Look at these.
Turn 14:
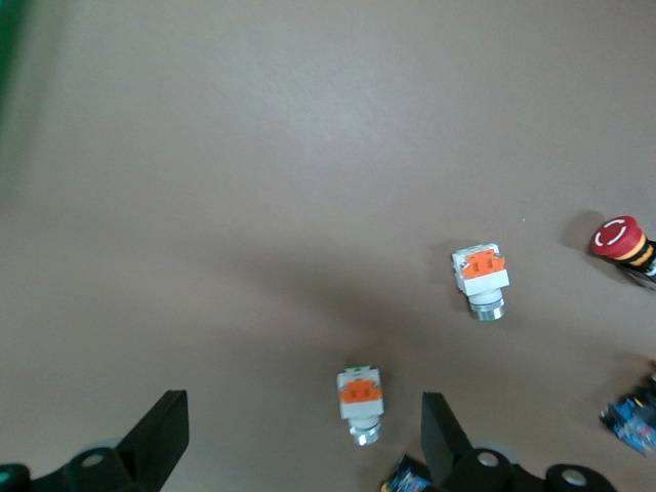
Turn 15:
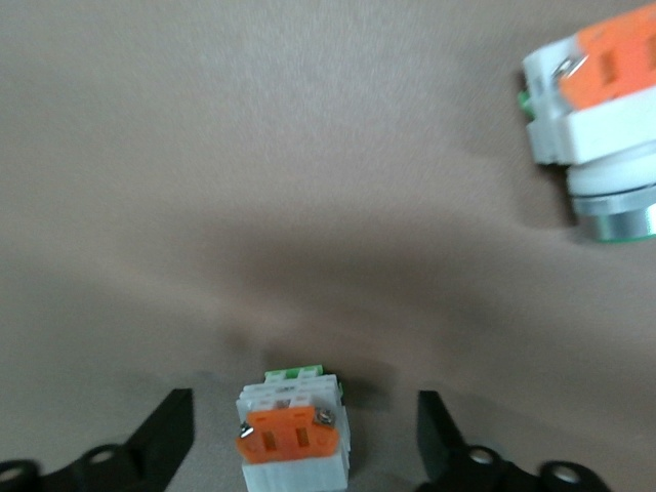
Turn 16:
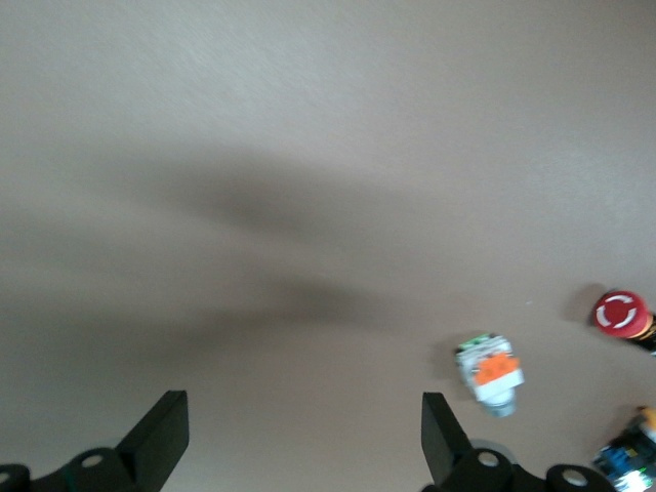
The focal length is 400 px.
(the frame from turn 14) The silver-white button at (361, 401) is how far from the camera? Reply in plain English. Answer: The distance from the camera to the silver-white button at (361, 401) is 34.9 centimeters.
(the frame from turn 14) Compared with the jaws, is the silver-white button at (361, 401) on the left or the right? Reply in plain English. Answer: The side of the gripper that the silver-white button at (361, 401) is on is the right.
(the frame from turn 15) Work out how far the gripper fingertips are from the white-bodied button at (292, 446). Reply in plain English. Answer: Distance from the fingertips to the white-bodied button at (292, 446): 2.8 centimeters.
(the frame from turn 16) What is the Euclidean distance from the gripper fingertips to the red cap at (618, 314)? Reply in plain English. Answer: From the end effector fingertips to the red cap at (618, 314) it is 27.8 centimeters.
